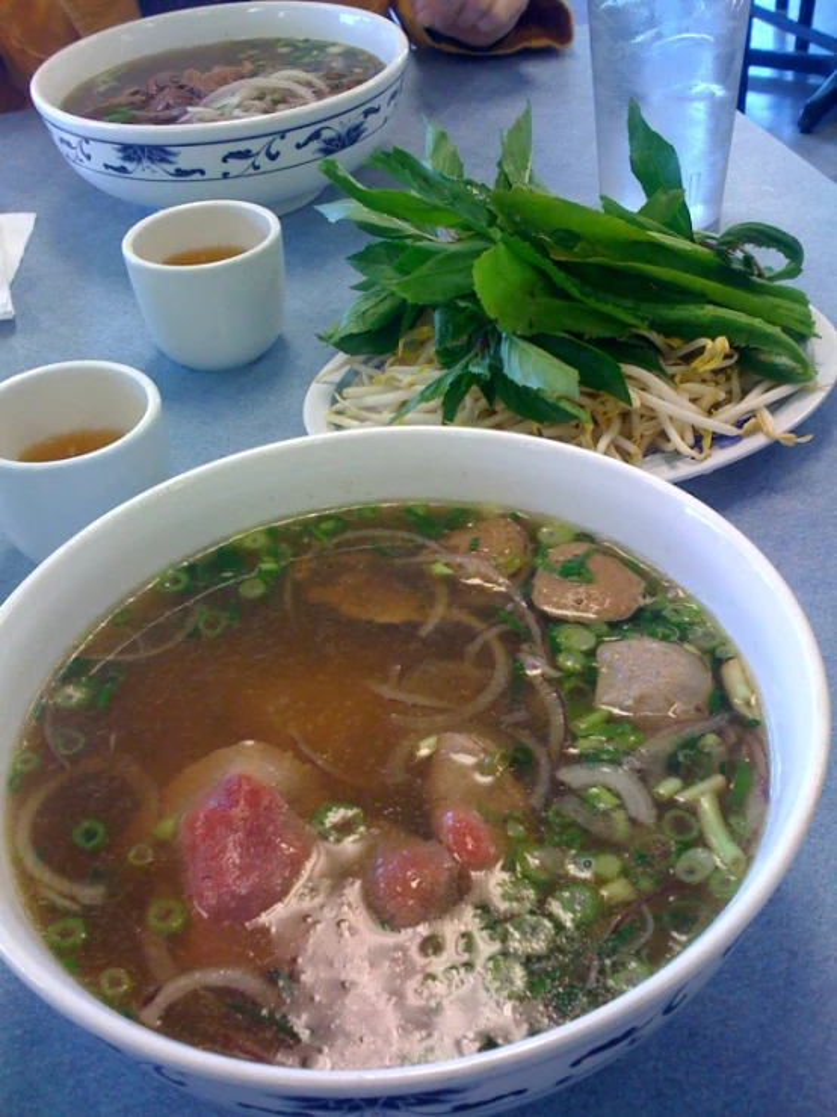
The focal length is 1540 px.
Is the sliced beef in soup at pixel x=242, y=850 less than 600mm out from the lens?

yes

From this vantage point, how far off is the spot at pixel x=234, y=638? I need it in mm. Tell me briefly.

Roughly 493mm from the viewpoint.

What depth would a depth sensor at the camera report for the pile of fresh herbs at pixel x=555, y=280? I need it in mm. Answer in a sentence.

Its depth is about 579mm.

